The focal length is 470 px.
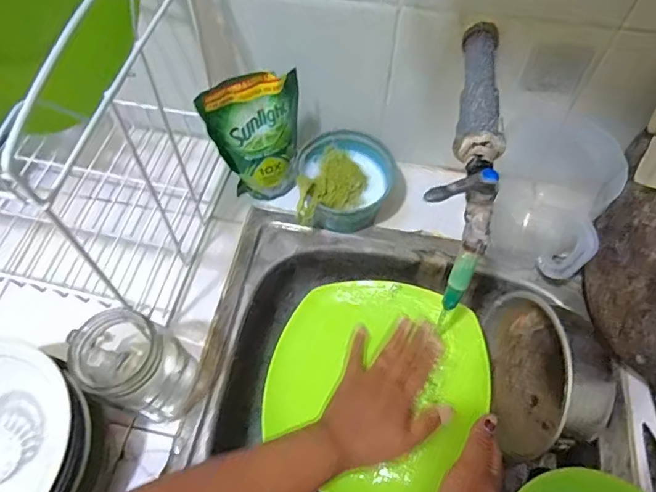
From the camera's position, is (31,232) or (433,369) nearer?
(433,369)

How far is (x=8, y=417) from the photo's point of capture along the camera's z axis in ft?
1.375

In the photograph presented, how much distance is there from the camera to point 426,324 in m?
0.505

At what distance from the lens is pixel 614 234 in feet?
1.531

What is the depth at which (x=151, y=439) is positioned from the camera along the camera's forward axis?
0.459 metres

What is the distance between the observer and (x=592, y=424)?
1.474ft

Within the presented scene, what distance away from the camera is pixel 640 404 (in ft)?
1.563

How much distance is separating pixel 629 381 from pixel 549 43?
34.9cm

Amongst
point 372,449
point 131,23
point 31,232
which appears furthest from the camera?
point 31,232

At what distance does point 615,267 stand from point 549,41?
22.5cm

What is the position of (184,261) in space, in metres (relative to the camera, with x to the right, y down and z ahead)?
(-0.167, 0.018, 0.551)

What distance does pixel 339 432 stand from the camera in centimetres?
43.4

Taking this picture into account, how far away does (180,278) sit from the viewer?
1.778 feet

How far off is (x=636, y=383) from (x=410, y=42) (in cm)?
41.6

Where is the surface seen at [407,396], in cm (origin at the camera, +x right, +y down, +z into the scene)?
(7.5, 14.3, 45.2)

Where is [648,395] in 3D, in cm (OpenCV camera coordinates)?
(32.3, 15.0, 47.7)

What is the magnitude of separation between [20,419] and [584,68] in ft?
2.019

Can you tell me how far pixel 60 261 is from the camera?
51.1 cm

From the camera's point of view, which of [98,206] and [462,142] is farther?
[98,206]

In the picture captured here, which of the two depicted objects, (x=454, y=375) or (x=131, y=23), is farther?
(x=454, y=375)

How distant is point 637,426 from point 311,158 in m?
0.446

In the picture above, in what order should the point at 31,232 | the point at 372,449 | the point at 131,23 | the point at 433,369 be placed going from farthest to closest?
the point at 31,232 → the point at 433,369 → the point at 372,449 → the point at 131,23

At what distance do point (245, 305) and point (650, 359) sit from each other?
0.394m
